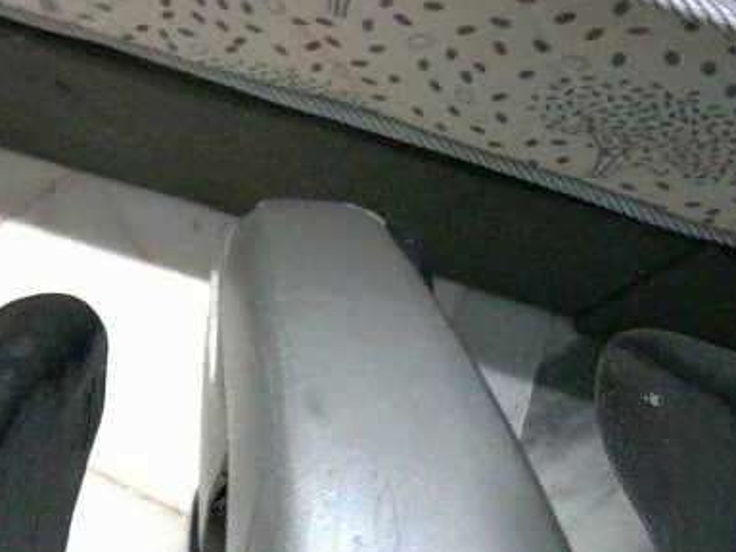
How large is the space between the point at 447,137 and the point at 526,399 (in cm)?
26.5

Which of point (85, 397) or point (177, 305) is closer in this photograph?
point (85, 397)

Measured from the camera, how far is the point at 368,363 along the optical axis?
0.164m

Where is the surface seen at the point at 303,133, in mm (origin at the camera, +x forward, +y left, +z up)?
(454, 38, 82)

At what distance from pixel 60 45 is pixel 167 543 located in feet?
1.080

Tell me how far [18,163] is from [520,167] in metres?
0.393

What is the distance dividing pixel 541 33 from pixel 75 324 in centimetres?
27.1

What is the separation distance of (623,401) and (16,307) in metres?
0.075

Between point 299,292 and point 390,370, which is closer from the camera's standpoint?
point 390,370

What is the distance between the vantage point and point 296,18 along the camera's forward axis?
0.355m

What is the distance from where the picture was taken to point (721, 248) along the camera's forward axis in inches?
17.28

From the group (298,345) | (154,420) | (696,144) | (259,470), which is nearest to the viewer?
(259,470)

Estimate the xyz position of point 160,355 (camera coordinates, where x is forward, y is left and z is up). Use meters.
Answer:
(0.560, 0.153, -0.059)

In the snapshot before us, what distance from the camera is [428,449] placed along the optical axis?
14.3 centimetres

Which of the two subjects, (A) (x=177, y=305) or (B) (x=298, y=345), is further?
(A) (x=177, y=305)

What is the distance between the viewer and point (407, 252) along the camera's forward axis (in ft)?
0.814

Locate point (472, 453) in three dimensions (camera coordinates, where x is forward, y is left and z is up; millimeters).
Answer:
(146, -19, -33)

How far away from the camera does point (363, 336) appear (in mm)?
173

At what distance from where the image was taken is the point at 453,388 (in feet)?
0.538

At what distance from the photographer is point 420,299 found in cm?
19.8

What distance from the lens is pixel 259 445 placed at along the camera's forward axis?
0.486 ft

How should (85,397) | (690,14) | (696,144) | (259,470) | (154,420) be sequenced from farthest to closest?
1. (154,420)
2. (696,144)
3. (690,14)
4. (259,470)
5. (85,397)

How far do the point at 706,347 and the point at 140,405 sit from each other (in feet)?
1.662
